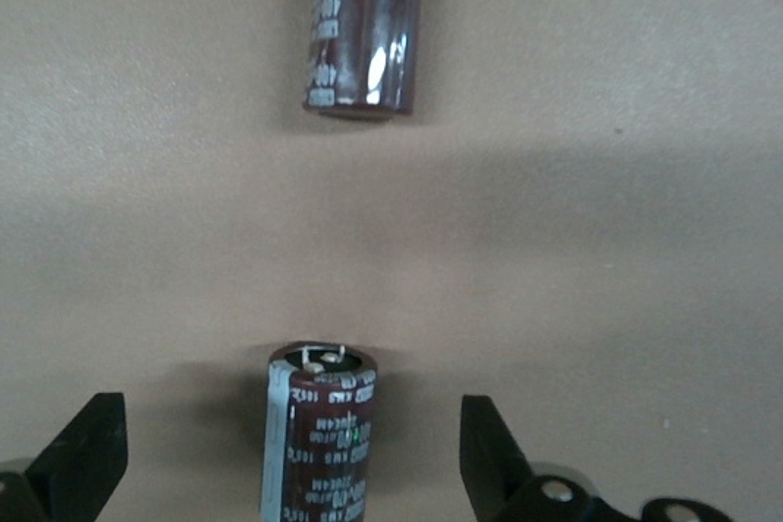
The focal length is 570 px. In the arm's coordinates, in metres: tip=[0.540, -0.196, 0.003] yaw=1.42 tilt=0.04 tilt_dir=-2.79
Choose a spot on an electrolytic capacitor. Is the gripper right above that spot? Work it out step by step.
Electrolytic capacitor: at (320, 462)
Going straight down, the gripper lands at: (293, 426)
Error right in the image ≈ 0.009 m
Error up in the image ≈ -0.001 m
Image right, in the arm's axes = (cos(yaw), sin(yaw)) = (cos(1.42), sin(1.42)) = (0.150, 0.989)
Image up, in the arm's axes = (-sin(yaw), cos(yaw)) = (-0.989, 0.150)
Move = error right * image right + error up * image up = 0.009 * (0.150, 0.989) + (-0.001) * (-0.989, 0.150) = (0.002, 0.009) m
Target = tip + move = (0.540, -0.196) + (0.002, 0.009) = (0.542, -0.187) m
Distance to move = sqrt(0.002^2 + 0.009^2) = 0.009 m
Lined up (within 0.02 m)? 0.009 < 0.02, so yes
